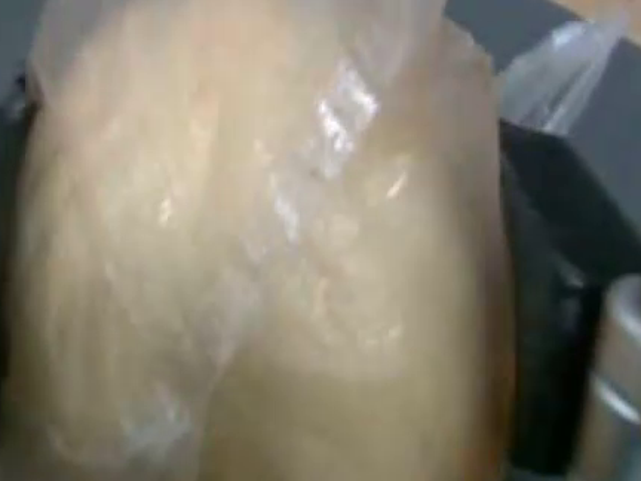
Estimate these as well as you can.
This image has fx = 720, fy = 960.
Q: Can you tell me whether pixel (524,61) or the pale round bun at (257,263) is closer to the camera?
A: pale round bun at (257,263)
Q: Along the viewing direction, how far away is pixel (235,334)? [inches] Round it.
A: 3
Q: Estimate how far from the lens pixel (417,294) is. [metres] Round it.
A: 0.09
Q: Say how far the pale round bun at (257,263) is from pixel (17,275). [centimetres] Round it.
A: 3
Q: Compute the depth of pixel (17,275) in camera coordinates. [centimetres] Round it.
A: 9
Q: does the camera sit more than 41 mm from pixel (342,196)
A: Yes.
